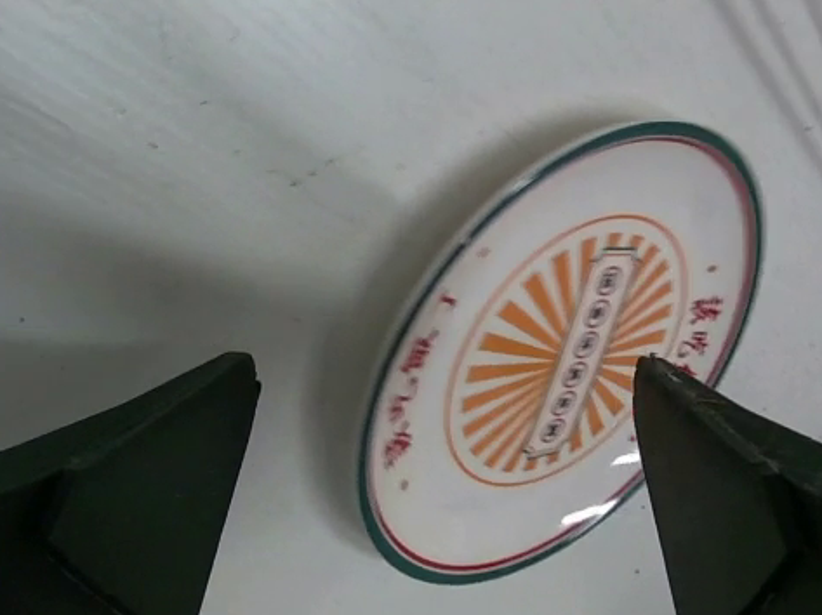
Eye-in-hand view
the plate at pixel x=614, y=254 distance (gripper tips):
10 cm
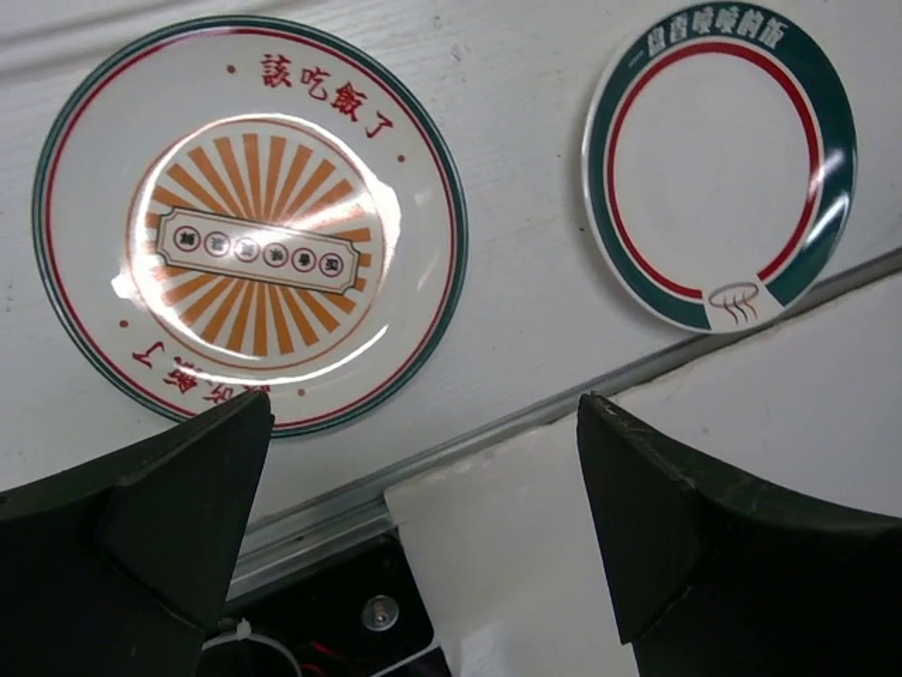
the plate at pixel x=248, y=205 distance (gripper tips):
15 cm
